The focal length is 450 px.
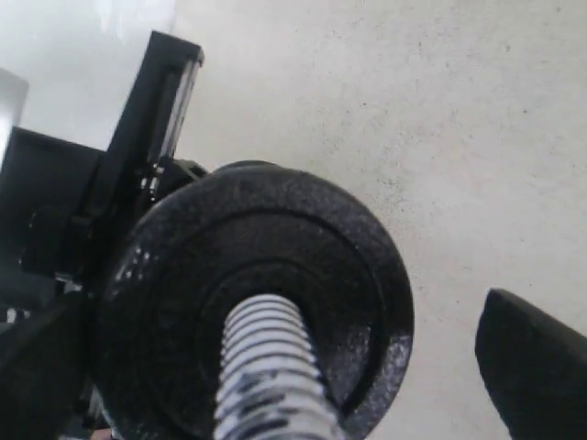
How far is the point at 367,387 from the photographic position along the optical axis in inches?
4.46

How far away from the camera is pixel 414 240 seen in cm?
23.1

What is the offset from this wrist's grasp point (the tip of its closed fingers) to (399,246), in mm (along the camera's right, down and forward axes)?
(58, -7, 120)

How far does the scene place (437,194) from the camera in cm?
22.2

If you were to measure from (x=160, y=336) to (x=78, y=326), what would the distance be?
0.82 inches

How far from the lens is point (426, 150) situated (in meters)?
0.23

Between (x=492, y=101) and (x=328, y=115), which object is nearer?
(x=492, y=101)

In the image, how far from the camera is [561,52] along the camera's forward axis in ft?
0.58

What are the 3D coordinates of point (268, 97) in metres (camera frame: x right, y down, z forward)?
(-0.021, -0.089, 0.397)

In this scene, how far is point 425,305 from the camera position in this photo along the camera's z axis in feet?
0.72

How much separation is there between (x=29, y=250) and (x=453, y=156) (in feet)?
0.58

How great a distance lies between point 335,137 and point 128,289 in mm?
220

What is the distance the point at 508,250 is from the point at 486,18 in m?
0.11

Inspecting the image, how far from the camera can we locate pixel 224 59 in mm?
497

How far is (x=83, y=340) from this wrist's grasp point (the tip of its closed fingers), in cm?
5.1

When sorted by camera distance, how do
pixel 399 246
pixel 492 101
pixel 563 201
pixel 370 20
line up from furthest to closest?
pixel 370 20, pixel 399 246, pixel 492 101, pixel 563 201

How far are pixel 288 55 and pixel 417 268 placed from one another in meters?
0.22

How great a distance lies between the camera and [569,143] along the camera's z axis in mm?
171

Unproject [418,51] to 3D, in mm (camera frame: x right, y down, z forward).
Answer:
(68, -79, 245)

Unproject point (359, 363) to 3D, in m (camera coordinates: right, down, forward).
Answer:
(0.017, 0.041, 0.113)

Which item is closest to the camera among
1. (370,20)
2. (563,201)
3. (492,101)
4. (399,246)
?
(563,201)

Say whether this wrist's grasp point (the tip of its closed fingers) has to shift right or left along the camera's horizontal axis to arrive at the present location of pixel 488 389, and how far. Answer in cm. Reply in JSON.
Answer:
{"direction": "right", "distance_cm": 5.0}

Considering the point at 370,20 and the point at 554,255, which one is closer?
the point at 554,255

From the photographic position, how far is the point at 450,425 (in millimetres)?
200

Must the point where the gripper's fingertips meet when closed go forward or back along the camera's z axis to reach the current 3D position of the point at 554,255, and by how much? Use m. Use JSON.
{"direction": "forward", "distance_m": 0.051}

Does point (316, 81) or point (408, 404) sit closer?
point (408, 404)
